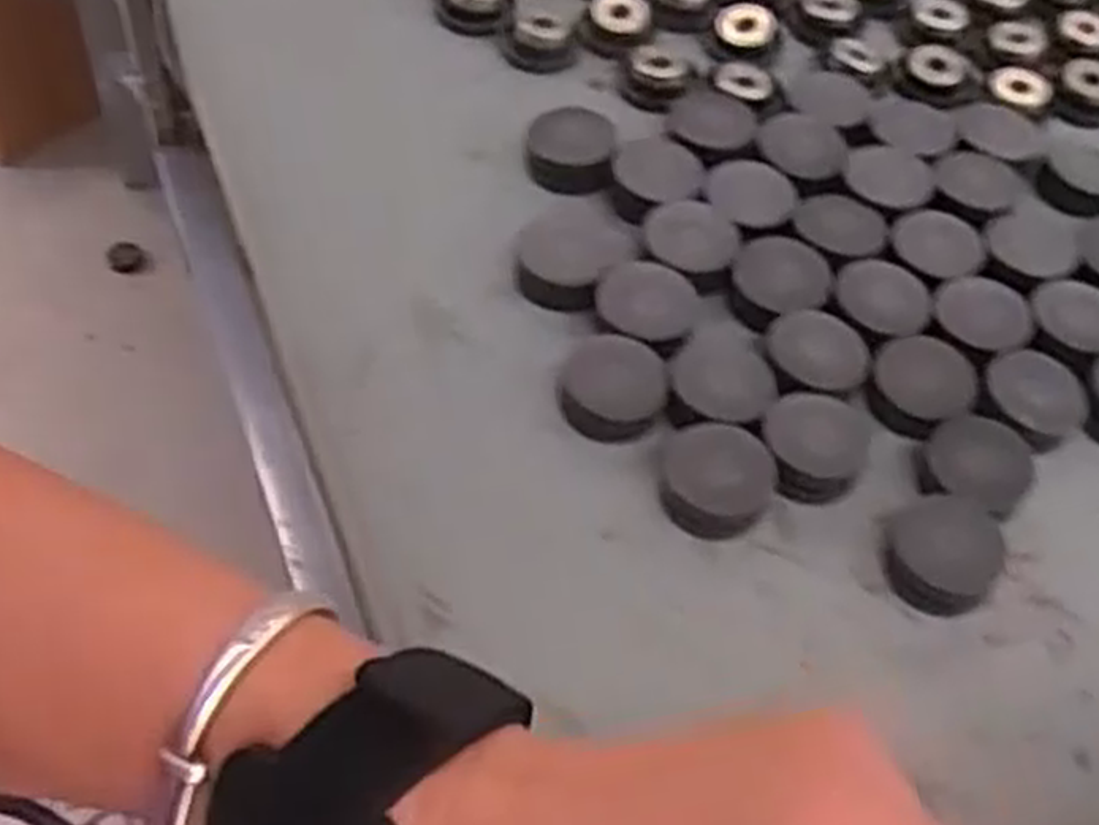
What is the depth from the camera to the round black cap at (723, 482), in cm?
38.1
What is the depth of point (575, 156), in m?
0.45
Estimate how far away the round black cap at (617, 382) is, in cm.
39.7
